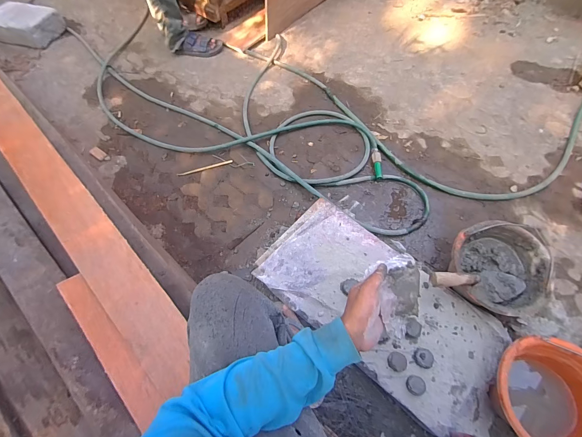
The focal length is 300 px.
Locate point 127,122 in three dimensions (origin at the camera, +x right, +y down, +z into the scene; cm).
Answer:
(-67.6, -39.6, 121.6)

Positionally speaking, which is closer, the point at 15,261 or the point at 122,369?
the point at 122,369

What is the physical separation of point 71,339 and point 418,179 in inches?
44.48

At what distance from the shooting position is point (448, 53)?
1.452m

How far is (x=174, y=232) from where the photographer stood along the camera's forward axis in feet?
3.276

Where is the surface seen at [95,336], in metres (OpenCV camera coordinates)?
(-0.434, 0.262, 0.655)

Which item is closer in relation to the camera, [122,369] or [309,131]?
[122,369]

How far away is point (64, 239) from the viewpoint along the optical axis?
0.768 metres

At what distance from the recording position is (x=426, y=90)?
1.327 m

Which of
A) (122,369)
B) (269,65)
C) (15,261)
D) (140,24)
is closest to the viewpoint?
(122,369)

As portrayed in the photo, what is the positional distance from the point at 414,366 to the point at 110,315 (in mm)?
742

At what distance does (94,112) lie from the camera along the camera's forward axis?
1.241 m

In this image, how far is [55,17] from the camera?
141.3cm

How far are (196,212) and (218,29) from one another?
1015 mm

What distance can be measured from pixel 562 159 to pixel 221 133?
132.3 centimetres

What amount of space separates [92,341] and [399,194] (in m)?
0.989

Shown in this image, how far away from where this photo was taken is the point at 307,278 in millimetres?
850

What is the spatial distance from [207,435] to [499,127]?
4.743ft

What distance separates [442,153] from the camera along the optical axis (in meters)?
1.156

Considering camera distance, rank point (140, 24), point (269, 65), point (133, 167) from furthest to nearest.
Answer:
point (140, 24)
point (269, 65)
point (133, 167)

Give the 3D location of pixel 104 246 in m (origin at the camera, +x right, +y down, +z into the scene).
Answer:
(-0.491, 0.073, 0.778)

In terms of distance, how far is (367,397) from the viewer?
0.765 metres

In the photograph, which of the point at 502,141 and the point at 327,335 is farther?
the point at 502,141
